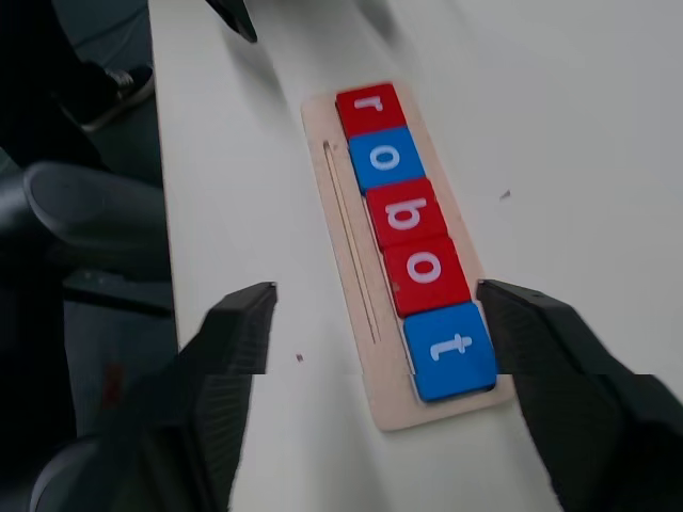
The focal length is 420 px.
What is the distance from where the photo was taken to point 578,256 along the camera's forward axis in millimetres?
175

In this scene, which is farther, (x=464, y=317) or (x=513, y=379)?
(x=464, y=317)

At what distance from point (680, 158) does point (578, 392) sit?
186mm

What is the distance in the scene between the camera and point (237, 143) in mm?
215

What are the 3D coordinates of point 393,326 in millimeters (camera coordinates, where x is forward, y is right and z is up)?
(164, 22, -28)

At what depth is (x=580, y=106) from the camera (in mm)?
208

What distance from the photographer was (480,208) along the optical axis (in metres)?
0.19

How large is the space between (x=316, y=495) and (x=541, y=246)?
132 mm

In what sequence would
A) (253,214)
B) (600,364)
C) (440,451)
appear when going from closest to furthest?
1. (600,364)
2. (440,451)
3. (253,214)

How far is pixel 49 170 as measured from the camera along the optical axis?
34.9cm

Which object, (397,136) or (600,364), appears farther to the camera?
(397,136)

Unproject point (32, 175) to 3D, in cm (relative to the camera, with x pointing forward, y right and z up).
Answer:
(33.7, -24.7, 6.5)

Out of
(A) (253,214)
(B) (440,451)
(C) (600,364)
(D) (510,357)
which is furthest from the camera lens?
(A) (253,214)

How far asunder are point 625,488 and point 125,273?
0.46m

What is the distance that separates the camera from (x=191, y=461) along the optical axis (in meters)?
0.06

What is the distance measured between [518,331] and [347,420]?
0.09m

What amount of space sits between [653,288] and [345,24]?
0.21 meters

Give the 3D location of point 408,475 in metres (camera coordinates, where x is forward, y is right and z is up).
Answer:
(0.145, 0.025, -0.076)

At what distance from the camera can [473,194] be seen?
0.19 meters

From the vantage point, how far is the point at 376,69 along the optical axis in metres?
0.23

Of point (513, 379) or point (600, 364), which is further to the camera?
point (513, 379)

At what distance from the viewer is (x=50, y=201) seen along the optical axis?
1.121 feet

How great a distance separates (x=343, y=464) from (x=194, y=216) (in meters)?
0.13
